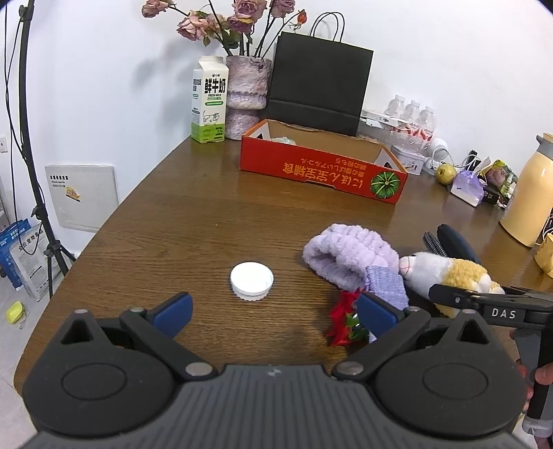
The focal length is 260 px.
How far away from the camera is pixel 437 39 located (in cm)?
55.4

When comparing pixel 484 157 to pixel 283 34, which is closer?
pixel 283 34

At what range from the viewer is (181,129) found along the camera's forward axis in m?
0.759

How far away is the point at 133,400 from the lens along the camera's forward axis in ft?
0.137

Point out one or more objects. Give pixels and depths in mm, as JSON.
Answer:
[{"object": "table", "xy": [194, 221], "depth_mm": 335}, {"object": "lavender cloth", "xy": [349, 254], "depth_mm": 235}, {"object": "red box", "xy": [321, 173], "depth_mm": 469}, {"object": "black paper bag", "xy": [320, 79], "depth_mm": 586}]

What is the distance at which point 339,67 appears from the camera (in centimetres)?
56.1

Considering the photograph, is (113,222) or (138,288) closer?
(138,288)

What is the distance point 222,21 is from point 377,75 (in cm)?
49.0

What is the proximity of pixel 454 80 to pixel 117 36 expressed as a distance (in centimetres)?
116.2

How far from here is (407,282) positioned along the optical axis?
251 millimetres

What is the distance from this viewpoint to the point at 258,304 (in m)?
0.238

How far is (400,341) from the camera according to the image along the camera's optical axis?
70 millimetres

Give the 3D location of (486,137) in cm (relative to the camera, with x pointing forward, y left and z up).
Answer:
(73.3, -85.6, 37.5)

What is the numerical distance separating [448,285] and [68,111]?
1.177 m

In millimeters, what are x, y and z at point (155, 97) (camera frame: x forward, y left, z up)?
(691, 389, 432)

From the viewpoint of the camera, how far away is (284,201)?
1.363 ft

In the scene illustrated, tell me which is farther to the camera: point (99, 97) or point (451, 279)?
point (99, 97)

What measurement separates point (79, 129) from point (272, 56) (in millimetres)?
755
